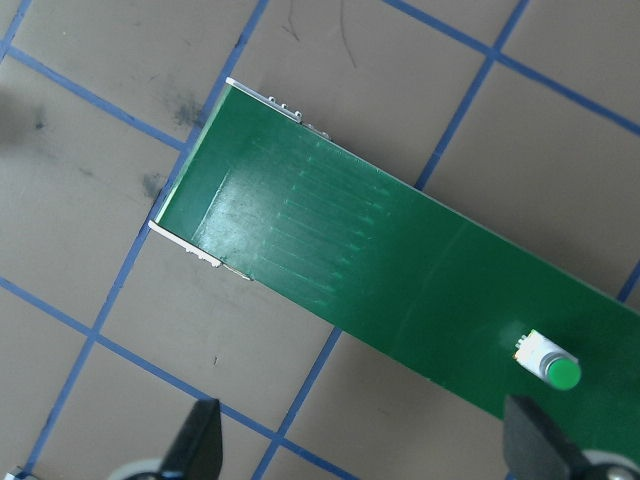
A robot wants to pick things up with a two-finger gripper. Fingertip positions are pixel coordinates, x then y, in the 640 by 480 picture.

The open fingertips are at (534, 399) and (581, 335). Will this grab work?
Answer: Yes

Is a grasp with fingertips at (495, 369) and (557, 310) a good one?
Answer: No

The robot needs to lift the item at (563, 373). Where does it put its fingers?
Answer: [[520, 392], [581, 332]]

